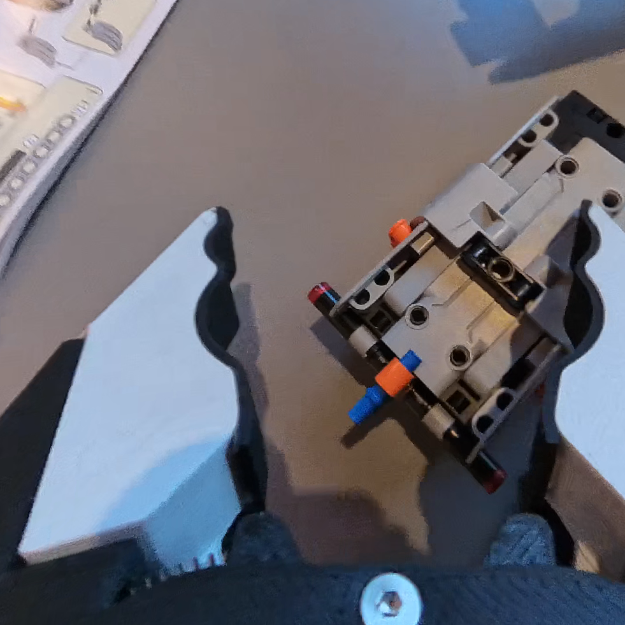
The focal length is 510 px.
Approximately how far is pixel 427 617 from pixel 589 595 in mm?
16

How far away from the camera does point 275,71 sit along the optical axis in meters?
0.219

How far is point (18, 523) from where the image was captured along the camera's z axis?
73mm

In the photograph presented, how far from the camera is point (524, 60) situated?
0.191 m

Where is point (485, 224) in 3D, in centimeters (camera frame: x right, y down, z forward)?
(5.1, -2.7, 14.2)

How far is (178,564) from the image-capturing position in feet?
0.245

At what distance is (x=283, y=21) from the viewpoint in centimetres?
22.3

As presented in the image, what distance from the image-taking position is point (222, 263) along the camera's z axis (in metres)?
0.124

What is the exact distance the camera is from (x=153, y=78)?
0.767ft

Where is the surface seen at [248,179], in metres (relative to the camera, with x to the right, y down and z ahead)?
(-0.024, -0.057, 0.213)

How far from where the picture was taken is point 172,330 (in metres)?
0.096

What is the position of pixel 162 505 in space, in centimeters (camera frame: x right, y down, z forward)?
(-1.7, 2.2, 7.1)

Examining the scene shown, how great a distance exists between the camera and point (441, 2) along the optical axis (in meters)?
0.205
